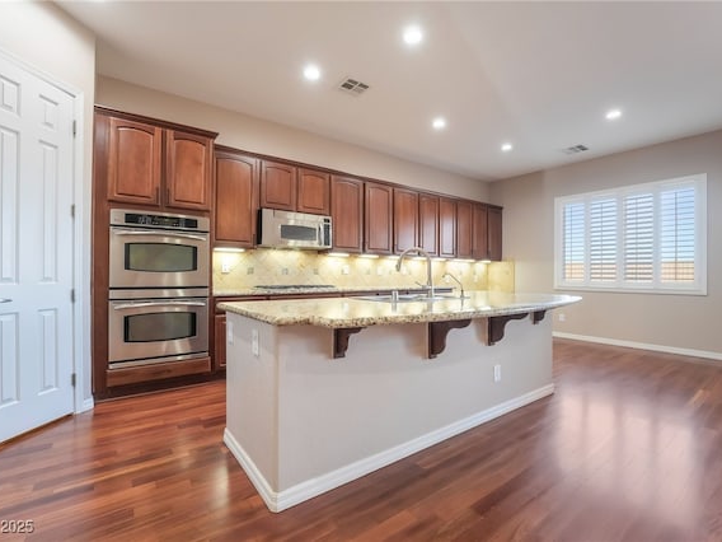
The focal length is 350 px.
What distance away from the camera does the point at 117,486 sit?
1798 millimetres

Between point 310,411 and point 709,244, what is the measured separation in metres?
5.63

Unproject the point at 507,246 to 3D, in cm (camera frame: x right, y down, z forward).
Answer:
(288, -49, 684)

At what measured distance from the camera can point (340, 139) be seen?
198 inches

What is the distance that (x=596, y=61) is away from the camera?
3.02m

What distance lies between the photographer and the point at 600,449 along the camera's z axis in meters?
2.17

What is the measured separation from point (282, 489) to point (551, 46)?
3625 millimetres

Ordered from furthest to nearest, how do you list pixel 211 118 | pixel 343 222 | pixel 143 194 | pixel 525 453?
pixel 343 222 > pixel 211 118 > pixel 143 194 > pixel 525 453

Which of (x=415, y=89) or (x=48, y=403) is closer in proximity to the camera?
(x=48, y=403)

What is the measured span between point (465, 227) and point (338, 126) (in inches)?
119

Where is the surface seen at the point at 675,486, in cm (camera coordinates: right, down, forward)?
(162, 111, 178)

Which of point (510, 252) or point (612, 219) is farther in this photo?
point (510, 252)

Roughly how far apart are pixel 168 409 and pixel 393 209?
12.5 feet

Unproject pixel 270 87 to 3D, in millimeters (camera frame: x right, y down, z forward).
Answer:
(-917, -1862, 3583)

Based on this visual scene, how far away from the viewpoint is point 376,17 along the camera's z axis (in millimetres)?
2544

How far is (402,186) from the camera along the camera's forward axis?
5.41 m

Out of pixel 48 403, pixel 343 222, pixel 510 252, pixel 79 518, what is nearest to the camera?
pixel 79 518

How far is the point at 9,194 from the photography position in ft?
7.57

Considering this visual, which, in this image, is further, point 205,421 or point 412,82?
point 412,82

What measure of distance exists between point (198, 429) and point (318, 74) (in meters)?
3.17

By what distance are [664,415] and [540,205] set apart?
439cm

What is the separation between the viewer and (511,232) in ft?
22.2

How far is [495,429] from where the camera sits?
96.7 inches
